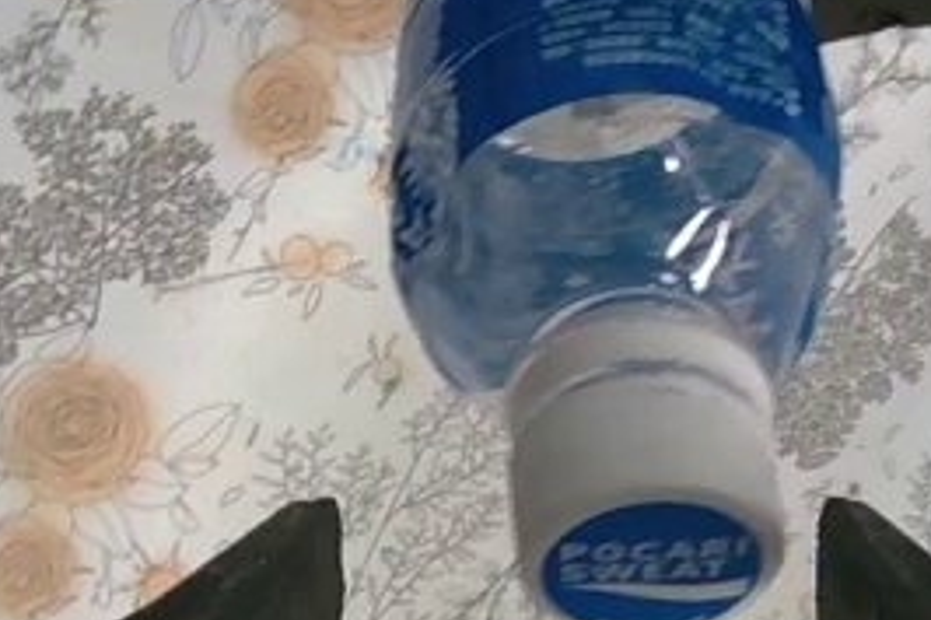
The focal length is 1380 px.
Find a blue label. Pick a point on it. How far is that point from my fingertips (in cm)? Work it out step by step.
Where the fingertips would meet: at (576, 532), depth ≈ 14.9 cm
Blue label: at (645, 569), depth ≈ 14.8 cm
Forward = object depth - fingertip depth = 14.8 - 14.9 = -0.1 cm
Right of the fingertips ≈ 0.7 cm
Down from the fingertips ≈ 0.4 cm
Distance = sqrt(forward^2 + right^2 + down^2) = sqrt((-0.1)^2 + 0.7^2 + 0.4^2) = 0.8 cm
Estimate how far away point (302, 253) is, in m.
0.39
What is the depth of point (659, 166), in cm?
16.4
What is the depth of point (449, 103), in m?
0.17
